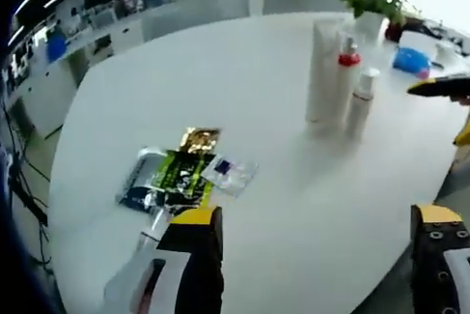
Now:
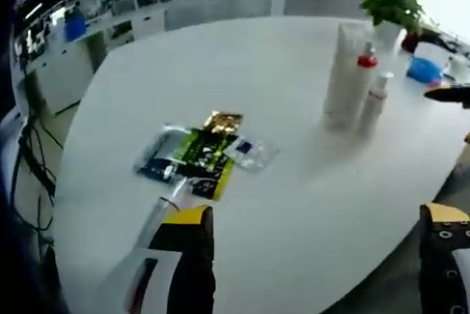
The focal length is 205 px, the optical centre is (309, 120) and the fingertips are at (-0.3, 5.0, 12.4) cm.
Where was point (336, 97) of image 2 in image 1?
[318, 103]
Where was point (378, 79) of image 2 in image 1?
[363, 79]
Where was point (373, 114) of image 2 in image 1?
[359, 118]
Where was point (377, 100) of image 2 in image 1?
[363, 102]
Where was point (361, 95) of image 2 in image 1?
[345, 96]
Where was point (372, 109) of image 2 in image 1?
[358, 113]
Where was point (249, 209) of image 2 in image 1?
[233, 236]
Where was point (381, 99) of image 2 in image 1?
[367, 101]
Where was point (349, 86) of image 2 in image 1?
[331, 89]
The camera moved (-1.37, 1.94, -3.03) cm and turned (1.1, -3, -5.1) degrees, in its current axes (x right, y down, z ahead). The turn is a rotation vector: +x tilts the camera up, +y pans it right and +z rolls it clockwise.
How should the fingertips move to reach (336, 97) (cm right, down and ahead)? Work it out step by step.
Match in image 1: (318, 103)
Lens distortion: too large to triangulate
Depth by eye ≈ 32.7 cm
Right of the camera = (x - centre x) * depth / focal length = (336 - 309) * 32.7 / 205 = 4.3 cm
Down from the camera = (y - centre y) * depth / focal length = (97 - 120) * 32.7 / 205 = -3.7 cm
Offset = (right, down, depth) - fingertips = (4.3, -3.7, 32.7) - (-0.3, 5.0, 12.4) = (4.6, -8.7, 20.3) cm
Is that point where the fingertips would close? no
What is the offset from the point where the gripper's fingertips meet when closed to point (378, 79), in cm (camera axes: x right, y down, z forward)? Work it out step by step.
Match in image 1: (363, 79)
Lens distortion: small
Corrected for the turn = (363, 79) rotated by (-1.1, 3, 5.1) degrees = (378, 88)
Shift in y = 88 - 79 = 9 px, too small to triangulate
Depth by eye ≈ 30.8 cm
Right of the camera ≈ 11.0 cm
Down from the camera ≈ -6.5 cm
Offset = (right, down, depth) - fingertips = (11.0, -6.5, 30.8) - (-0.3, 5.0, 12.4) = (11.3, -11.5, 18.4) cm
Is that point where the fingertips would close? no
